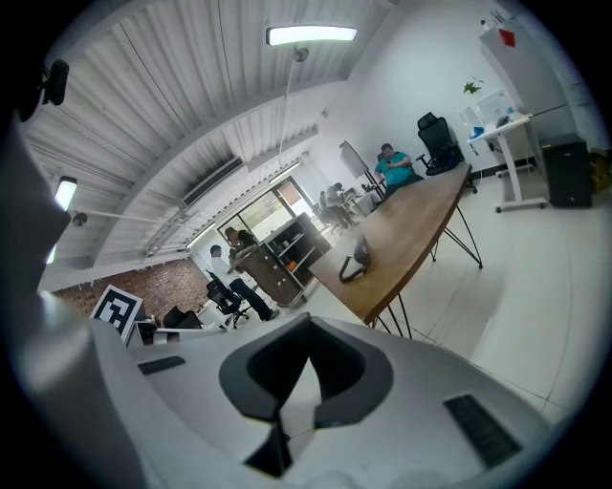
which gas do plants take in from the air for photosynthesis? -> carbon dioxide
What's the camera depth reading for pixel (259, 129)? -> 2.11 m
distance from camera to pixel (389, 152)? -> 1.82 m
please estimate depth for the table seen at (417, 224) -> 0.44 m
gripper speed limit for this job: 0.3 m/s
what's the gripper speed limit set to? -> the gripper speed limit is 0.3 m/s.
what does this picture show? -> it's a fisheye view of an office with a long wooden table, a few people sitting or standing around, and a gripper in the foreground.
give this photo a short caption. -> a gripper's wide-angle view of a busy office with a long wooden table.
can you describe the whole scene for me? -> this is a bright office with white walls, a pale tiled floor and a ridged white ceiling, seen tilted through a round fisheye lens. a long wooden table with thin metal legs has a dark strap-like object on it, and someone in a teal top sits at its far side. more people are by the dark cabinets and desks further back, and a grey and black gripper fills the bottom of the view.
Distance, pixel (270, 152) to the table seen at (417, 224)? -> 3.54 m
